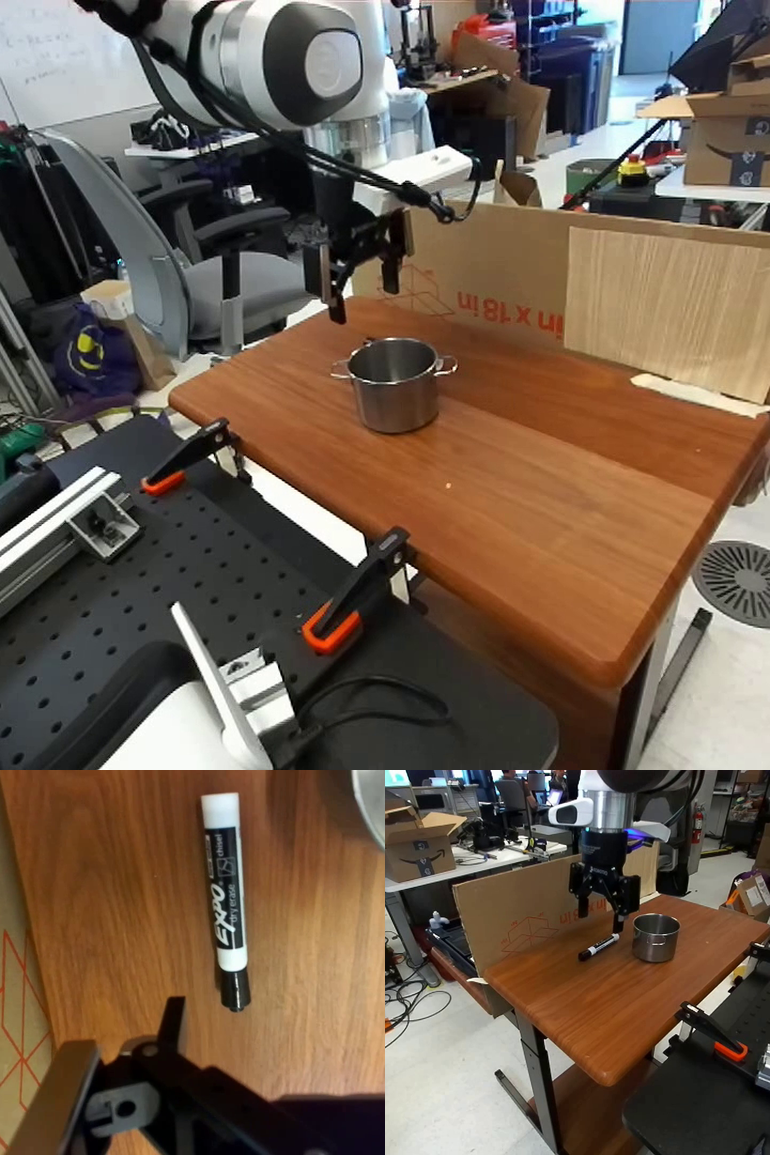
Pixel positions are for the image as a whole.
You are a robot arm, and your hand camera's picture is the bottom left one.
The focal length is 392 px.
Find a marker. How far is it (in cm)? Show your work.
Location: (227, 898)
Edges: (219, 793), (237, 1011)
Size in pixels = sqrt((237 - 219)**2 + (1011 - 793)**2) = 219 px
Actual size ~ 11.7 cm
Distance = focal length * actual size / size in pixels = 392 * 11.7 / 219 = 20.9 cm
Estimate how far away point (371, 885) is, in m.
0.22
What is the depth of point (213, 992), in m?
0.24
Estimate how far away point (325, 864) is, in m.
0.21
